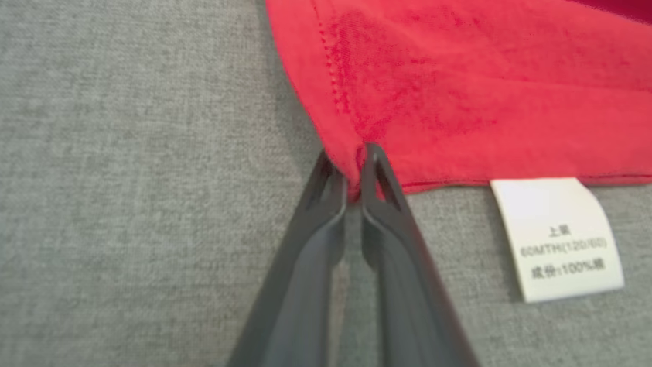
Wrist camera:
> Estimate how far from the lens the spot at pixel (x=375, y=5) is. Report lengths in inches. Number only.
4.5
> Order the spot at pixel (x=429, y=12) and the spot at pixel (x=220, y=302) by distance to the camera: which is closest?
spot at pixel (x=220, y=302)
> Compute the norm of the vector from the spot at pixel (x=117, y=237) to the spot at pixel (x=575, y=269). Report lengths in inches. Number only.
4.3
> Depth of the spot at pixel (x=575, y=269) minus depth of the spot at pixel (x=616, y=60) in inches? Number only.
-0.9
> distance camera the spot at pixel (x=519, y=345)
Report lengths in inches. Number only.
3.6
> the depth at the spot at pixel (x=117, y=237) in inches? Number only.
3.3
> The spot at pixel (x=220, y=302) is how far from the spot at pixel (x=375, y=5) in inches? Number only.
3.7
